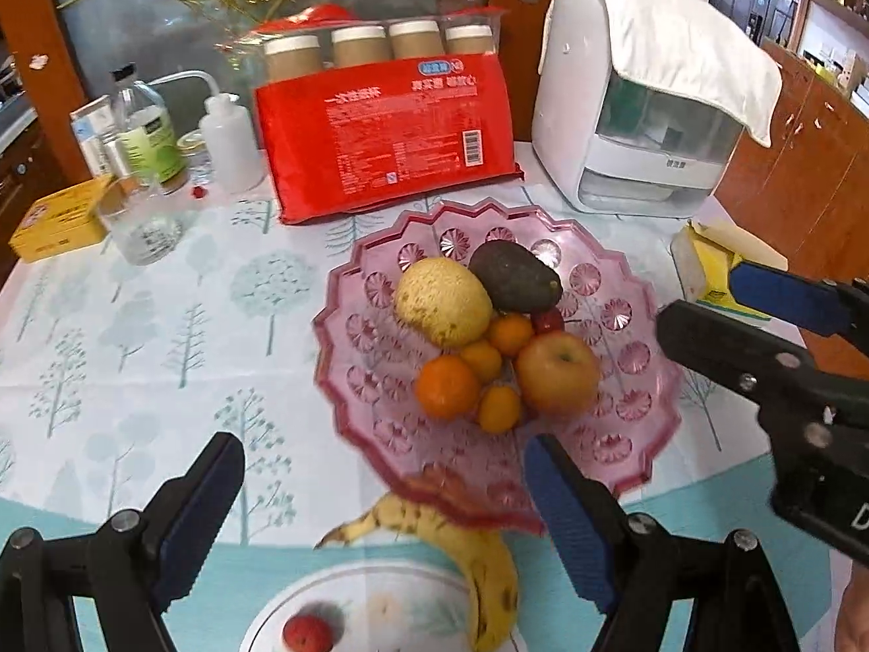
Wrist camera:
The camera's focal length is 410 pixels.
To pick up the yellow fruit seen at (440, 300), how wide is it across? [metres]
around 0.073 metres
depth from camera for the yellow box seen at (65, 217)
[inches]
around 16.4 inches
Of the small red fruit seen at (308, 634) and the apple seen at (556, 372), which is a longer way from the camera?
the apple
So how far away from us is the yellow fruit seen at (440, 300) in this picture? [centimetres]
around 27.6 centimetres
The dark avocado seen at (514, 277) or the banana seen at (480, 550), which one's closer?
the banana
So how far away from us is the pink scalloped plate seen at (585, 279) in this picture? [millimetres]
around 326 millimetres
